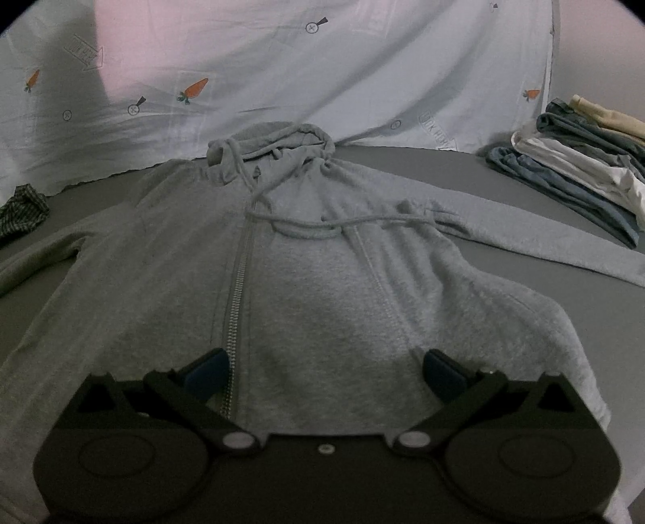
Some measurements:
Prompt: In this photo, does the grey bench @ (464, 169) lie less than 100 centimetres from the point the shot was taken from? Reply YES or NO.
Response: YES

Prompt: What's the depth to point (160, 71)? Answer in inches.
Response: It's 15.9 inches away.

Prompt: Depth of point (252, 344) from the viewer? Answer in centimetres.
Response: Roughly 13.6 centimetres from the viewpoint.

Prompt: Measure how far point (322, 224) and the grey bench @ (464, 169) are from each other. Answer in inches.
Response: Somewhere around 15.4 inches.

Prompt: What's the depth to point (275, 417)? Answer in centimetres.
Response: Estimated at 10.9 centimetres.

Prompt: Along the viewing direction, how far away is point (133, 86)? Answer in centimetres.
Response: I'd say 40.2 centimetres.

